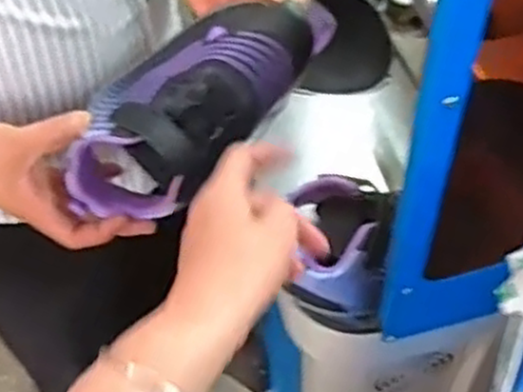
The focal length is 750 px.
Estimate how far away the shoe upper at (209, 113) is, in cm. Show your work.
Edges: (292, 0), (93, 219)
Real size ≈ 24.2 cm
Apparent size = sqrt((292 - 93)^2 + (219 - 0)^2) = 296 px
Distance = focal length * real size / apparent size = 750 * 24.2 / 296 = 61.3 cm
